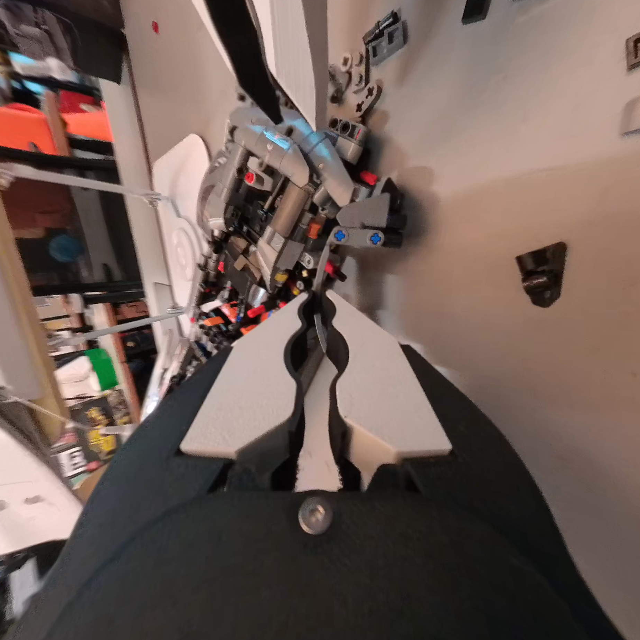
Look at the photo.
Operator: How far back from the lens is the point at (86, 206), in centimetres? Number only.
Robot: 101.4
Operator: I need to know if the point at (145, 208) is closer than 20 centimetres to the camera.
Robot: no
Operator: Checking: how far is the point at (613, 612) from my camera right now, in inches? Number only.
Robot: 4.5
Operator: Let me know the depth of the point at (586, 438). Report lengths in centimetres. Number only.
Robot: 10.9
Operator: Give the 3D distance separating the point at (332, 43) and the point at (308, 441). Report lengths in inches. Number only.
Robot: 10.9
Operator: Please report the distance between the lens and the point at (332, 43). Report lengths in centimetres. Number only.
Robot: 14.9
